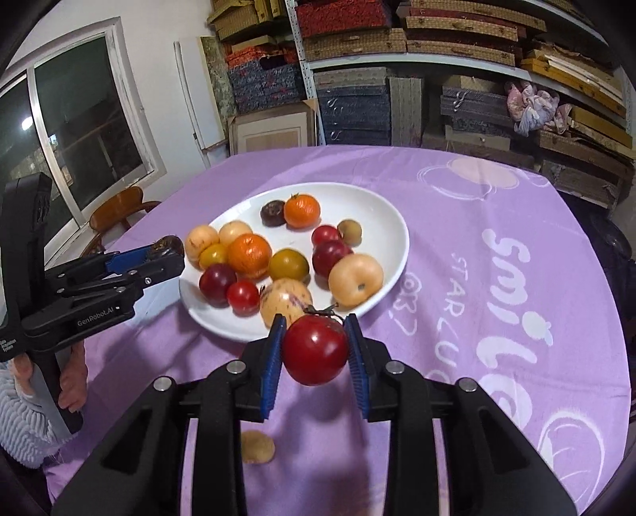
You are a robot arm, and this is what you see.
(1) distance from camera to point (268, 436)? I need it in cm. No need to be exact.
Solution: About 15cm
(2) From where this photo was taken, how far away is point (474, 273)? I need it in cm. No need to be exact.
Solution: About 22cm
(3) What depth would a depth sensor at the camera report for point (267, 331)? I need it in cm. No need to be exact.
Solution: About 21cm
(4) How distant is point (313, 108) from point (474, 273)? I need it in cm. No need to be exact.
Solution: About 125cm
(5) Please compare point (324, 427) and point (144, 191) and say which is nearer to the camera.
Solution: Point (324, 427)
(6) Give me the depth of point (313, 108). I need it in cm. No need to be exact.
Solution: About 113cm
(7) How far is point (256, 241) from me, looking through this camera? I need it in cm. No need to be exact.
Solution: About 25cm
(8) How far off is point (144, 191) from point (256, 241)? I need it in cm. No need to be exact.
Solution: About 132cm
